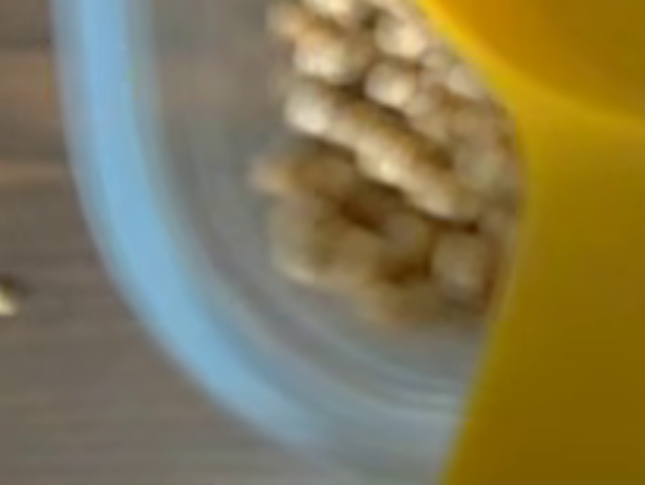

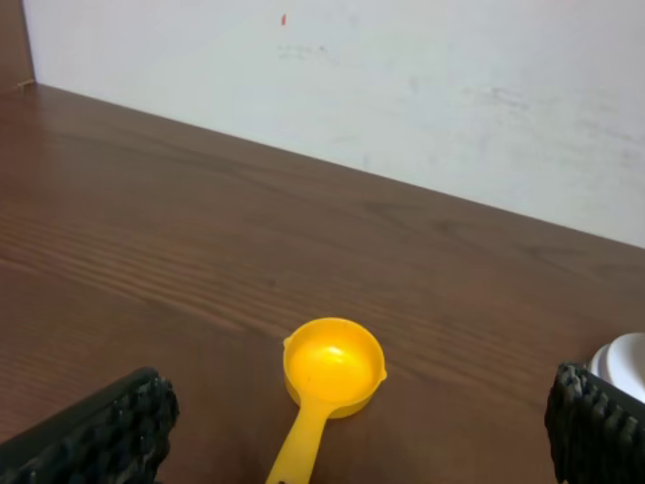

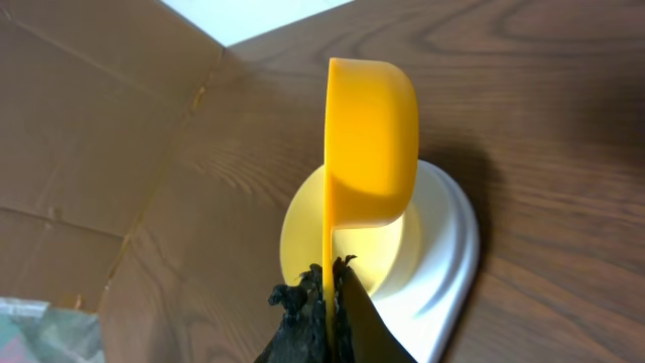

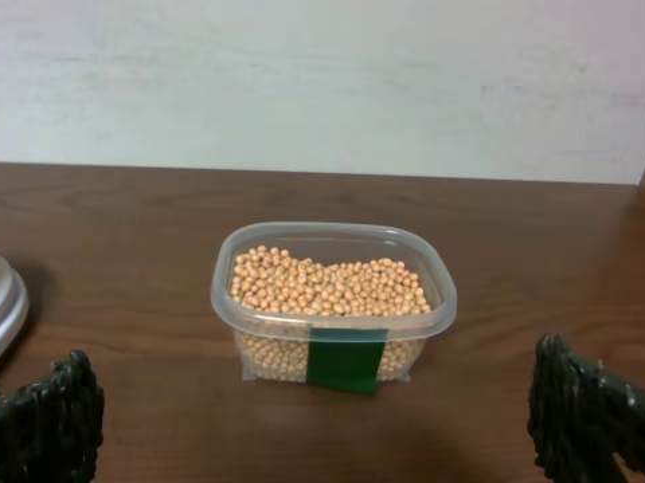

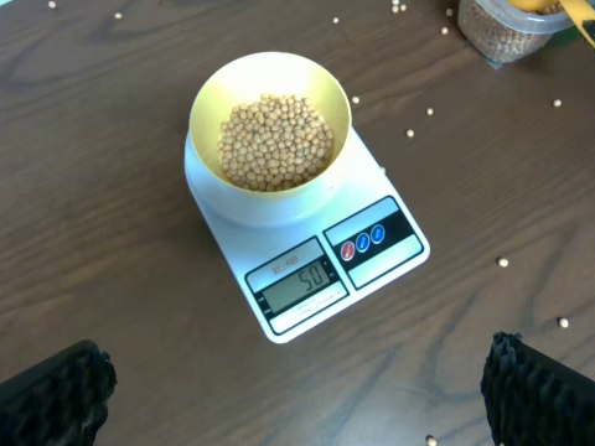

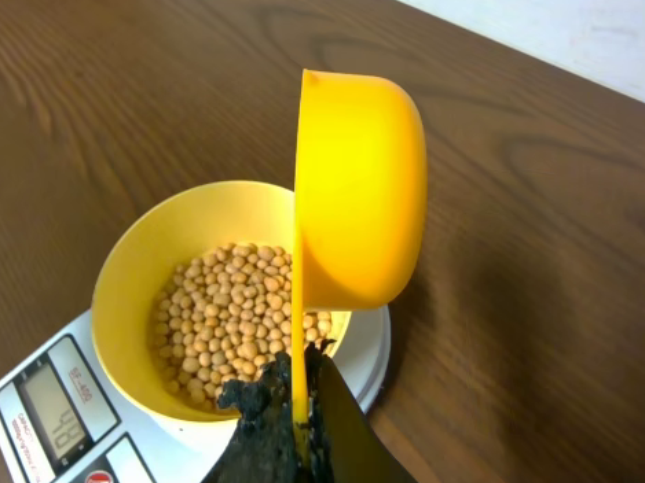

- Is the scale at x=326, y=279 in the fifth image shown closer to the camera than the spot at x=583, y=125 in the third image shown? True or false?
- false
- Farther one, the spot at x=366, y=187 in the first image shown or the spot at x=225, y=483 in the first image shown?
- the spot at x=225, y=483 in the first image shown
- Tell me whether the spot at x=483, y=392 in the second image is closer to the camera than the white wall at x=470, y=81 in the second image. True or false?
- true
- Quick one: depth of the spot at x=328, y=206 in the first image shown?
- 0.110 metres
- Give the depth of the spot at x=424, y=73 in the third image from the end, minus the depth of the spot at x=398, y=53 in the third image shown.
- 0.168 metres
